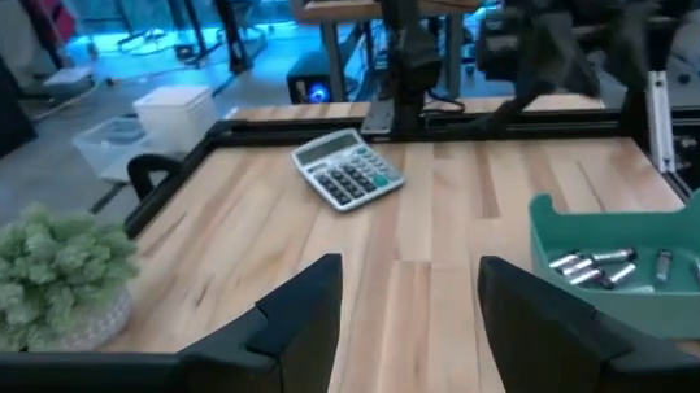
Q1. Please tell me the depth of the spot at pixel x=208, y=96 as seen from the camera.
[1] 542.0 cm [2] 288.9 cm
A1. 2

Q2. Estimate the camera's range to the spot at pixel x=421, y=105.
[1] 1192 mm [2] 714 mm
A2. 2

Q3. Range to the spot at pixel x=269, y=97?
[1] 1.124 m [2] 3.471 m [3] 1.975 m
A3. 2

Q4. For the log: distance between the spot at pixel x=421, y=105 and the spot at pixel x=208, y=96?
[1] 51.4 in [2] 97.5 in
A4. 2

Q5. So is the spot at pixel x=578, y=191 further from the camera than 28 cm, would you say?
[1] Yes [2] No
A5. 1

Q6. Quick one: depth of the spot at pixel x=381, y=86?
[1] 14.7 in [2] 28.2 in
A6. 2

